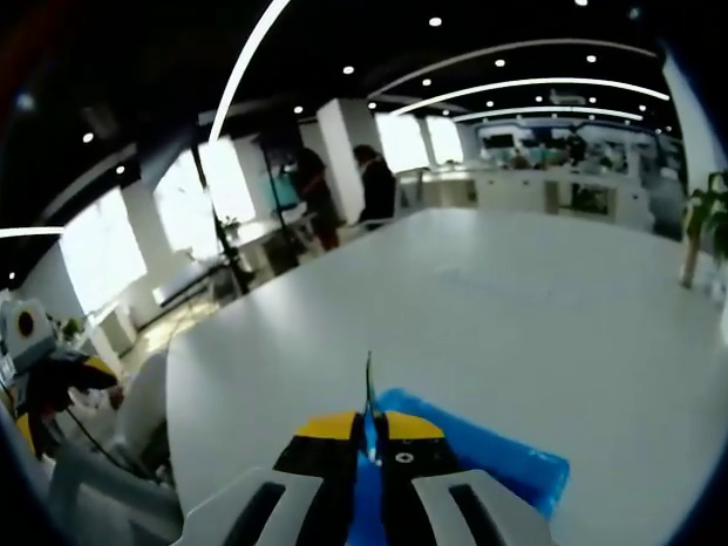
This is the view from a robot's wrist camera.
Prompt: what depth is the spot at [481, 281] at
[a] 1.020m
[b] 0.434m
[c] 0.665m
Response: b

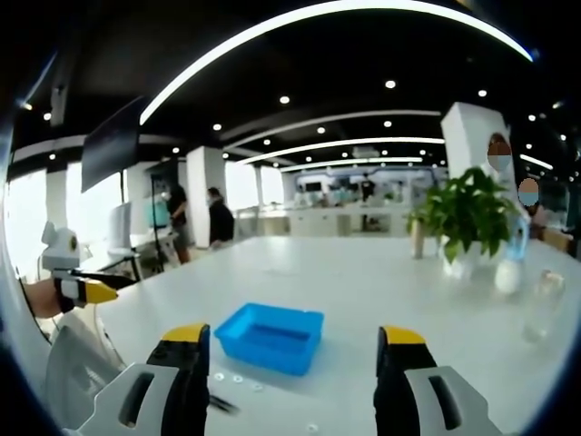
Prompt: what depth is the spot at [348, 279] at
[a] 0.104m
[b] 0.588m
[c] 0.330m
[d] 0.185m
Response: b

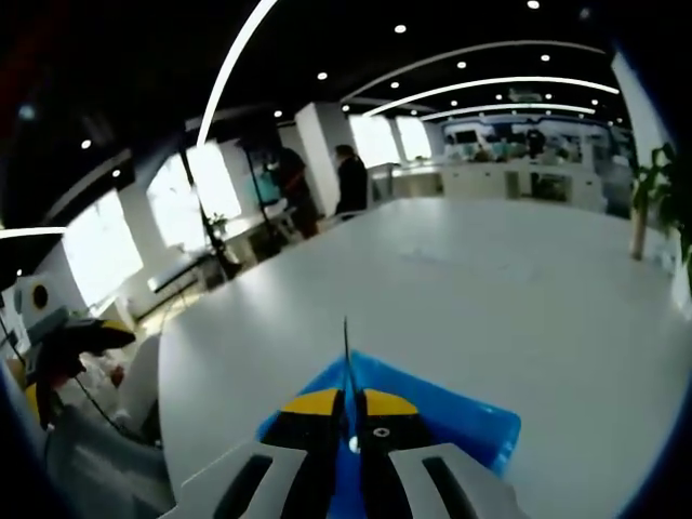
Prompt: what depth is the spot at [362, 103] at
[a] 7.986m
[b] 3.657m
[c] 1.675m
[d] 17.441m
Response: b

